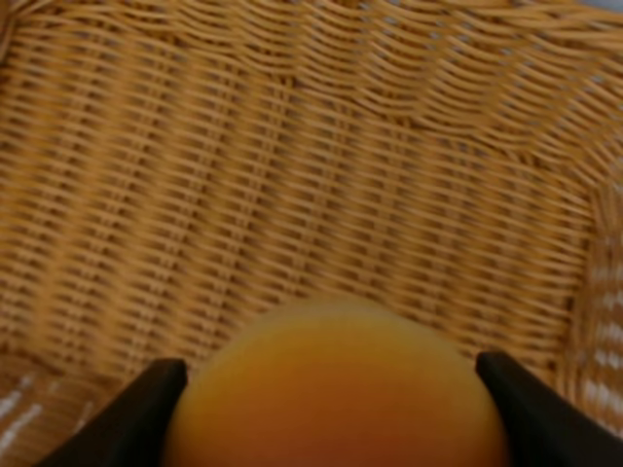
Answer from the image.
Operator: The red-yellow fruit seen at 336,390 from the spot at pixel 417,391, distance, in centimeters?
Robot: 1.3 centimeters
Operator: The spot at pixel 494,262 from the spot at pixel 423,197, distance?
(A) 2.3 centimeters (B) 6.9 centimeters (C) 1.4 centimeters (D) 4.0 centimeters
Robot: D
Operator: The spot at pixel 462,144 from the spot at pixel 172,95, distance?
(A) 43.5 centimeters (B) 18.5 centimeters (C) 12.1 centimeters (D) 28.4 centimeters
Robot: C
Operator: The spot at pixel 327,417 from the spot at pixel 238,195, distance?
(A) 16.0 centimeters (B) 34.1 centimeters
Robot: A
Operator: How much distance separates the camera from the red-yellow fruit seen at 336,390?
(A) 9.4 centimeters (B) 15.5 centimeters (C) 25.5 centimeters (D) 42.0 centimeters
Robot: A
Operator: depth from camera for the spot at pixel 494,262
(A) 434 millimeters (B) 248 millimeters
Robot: B
